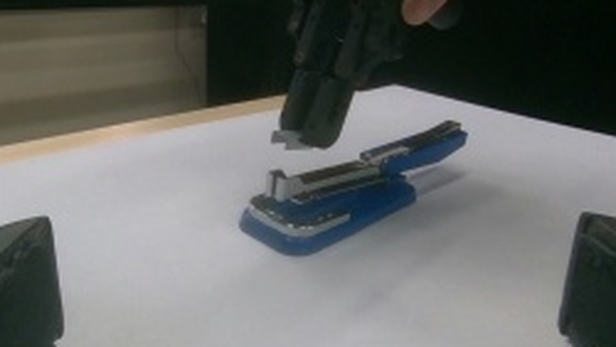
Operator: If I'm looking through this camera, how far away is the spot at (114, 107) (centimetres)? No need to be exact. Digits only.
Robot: 155
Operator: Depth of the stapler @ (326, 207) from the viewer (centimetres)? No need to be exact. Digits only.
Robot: 34
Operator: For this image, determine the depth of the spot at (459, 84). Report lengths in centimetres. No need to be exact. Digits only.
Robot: 88
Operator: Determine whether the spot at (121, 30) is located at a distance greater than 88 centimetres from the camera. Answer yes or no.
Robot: Yes
